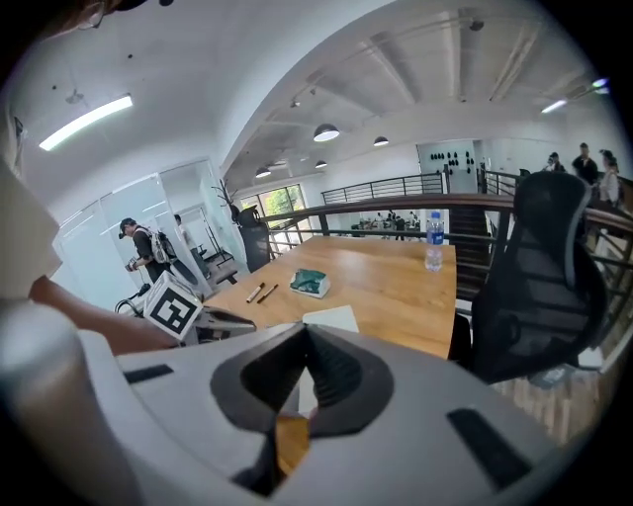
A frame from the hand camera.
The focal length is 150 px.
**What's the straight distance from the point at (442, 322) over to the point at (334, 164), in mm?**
About 7322 millimeters.

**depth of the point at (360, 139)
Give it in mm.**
About 4750 millimeters.

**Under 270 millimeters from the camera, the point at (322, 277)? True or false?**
False.

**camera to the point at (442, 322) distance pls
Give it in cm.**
About 31.0 centimeters.

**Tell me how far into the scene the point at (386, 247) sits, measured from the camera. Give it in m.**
About 0.764 meters.

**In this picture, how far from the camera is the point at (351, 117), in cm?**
About 380.5 centimeters.

